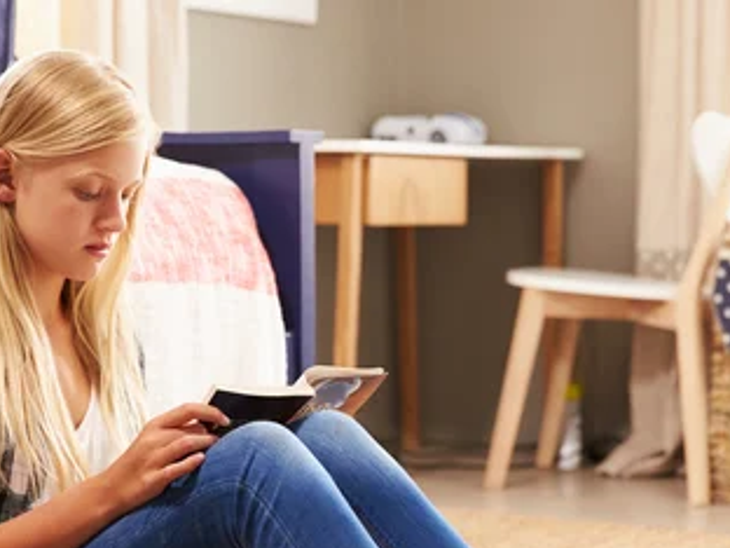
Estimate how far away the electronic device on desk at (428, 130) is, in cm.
411.7
